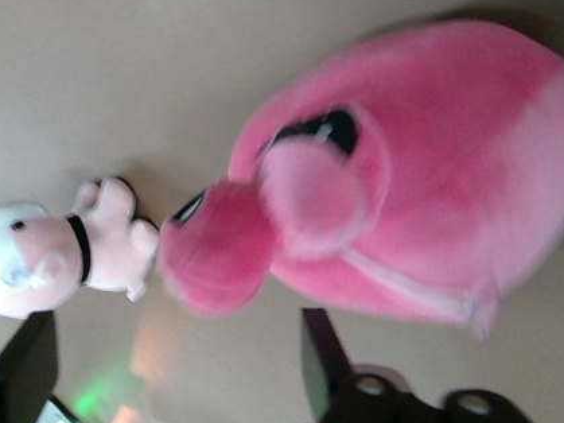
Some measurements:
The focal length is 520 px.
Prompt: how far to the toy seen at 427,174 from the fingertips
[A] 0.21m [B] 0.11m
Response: [B] 0.11m

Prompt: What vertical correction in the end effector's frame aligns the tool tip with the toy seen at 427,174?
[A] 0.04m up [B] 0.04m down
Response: [A] 0.04m up

